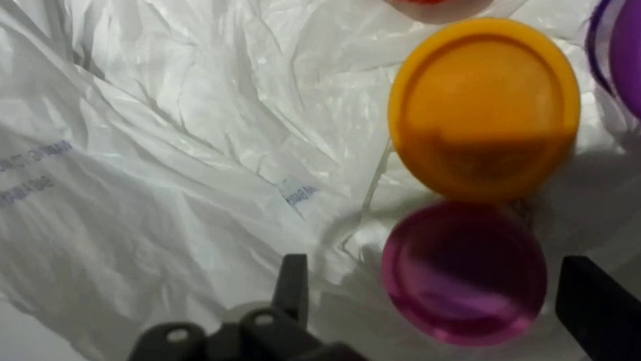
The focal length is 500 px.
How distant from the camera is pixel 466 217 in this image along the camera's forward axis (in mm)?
150

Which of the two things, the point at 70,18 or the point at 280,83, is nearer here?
the point at 280,83

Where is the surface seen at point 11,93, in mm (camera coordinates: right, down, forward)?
(-125, -35, 209)

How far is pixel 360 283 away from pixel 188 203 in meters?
0.087

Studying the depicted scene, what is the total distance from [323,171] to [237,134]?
0.142 ft

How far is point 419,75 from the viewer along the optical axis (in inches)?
5.58

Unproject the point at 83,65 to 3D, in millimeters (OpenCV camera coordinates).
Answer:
(-110, -53, 240)

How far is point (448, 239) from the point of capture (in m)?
0.154

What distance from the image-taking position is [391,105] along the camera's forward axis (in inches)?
5.73

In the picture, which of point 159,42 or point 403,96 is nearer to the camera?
point 403,96

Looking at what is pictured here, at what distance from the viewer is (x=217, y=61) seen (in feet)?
0.720

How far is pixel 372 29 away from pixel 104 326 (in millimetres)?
150

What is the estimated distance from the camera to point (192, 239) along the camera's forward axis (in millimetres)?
226

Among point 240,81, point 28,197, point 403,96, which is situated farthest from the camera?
point 240,81

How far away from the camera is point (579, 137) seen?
167 millimetres

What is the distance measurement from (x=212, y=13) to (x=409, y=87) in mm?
110

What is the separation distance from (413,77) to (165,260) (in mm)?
137

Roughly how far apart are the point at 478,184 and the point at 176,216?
14.2 cm

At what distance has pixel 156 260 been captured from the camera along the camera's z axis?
0.215m

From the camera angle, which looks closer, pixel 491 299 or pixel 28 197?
pixel 491 299

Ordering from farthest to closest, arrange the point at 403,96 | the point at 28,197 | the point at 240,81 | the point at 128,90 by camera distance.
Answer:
the point at 128,90 → the point at 240,81 → the point at 28,197 → the point at 403,96

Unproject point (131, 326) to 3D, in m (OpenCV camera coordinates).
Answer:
(-0.073, 0.056, 0.193)

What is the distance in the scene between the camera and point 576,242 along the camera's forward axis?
0.545ft
